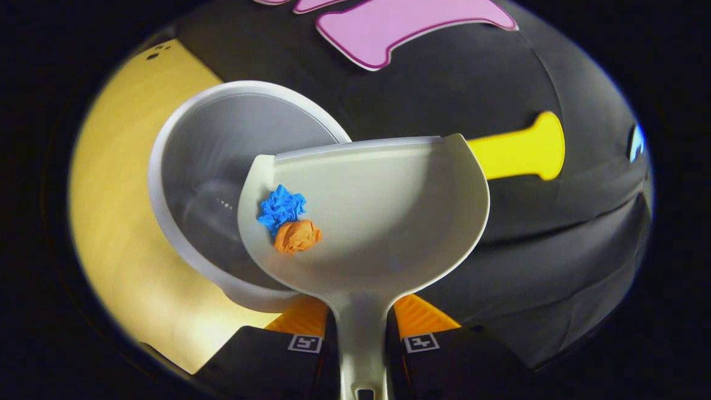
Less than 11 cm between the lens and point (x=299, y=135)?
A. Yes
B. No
B.
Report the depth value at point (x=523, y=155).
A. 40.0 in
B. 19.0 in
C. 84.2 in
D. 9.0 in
D.
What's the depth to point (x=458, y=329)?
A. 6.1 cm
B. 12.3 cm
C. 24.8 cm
A.
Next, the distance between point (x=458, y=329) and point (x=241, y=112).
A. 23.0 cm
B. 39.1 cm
A.
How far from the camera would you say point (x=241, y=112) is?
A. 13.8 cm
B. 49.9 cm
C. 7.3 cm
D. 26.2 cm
A.
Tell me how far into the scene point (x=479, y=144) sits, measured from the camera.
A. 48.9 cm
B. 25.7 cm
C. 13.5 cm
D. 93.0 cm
B.
